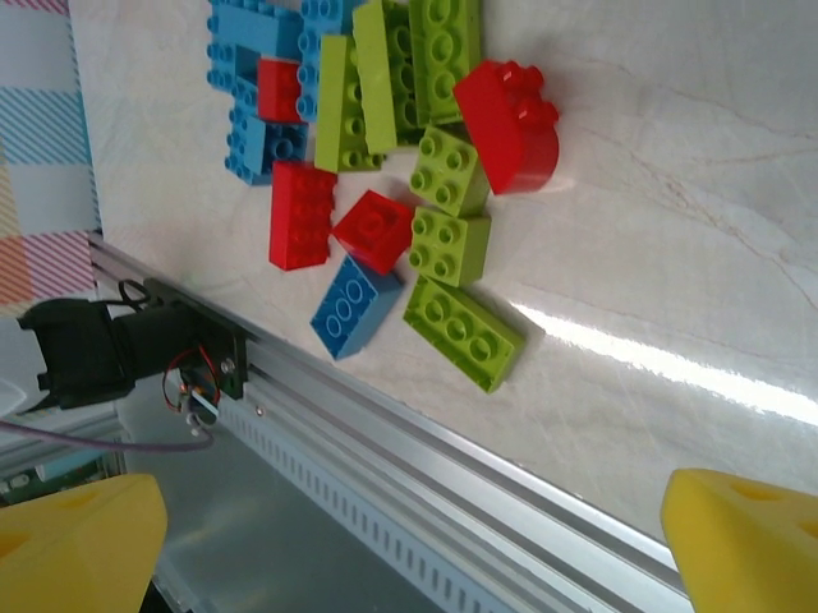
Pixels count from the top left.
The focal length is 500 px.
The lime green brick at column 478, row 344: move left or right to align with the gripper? Left.
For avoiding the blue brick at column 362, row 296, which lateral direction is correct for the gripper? Right.
